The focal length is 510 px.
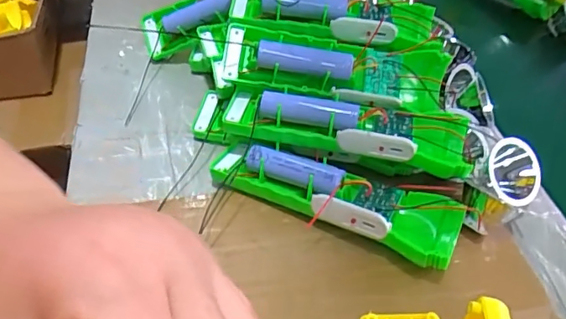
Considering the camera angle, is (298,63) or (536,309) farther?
(298,63)

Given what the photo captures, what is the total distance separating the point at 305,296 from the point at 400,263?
64 mm

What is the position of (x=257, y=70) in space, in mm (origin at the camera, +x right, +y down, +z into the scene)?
(-18, -62, 355)

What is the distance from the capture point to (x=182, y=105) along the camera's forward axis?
1.377 ft

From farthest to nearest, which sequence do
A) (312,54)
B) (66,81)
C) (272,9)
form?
(66,81), (272,9), (312,54)

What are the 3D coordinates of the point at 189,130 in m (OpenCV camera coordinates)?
(-0.073, -0.023, 0.395)

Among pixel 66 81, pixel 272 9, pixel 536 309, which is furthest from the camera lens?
pixel 66 81

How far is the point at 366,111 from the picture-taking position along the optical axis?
0.335 meters

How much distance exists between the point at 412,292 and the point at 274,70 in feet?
0.559

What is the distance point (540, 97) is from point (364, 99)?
14.11 inches

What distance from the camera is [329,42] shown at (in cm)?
35.2

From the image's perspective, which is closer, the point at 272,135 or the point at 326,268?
the point at 326,268

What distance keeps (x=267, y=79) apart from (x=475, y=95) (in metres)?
0.158

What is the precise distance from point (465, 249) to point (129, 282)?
9.26 inches

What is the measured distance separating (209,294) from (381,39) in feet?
0.897

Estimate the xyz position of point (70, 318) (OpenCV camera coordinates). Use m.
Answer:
(-0.061, 0.045, 0.146)

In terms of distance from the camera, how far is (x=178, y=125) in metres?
0.402

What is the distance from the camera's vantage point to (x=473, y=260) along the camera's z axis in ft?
1.027

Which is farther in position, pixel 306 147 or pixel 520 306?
pixel 306 147

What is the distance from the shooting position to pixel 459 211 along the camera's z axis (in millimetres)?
314

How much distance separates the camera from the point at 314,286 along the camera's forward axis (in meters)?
0.293

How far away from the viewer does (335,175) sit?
12.43 inches

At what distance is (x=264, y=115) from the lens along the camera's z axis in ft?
1.118
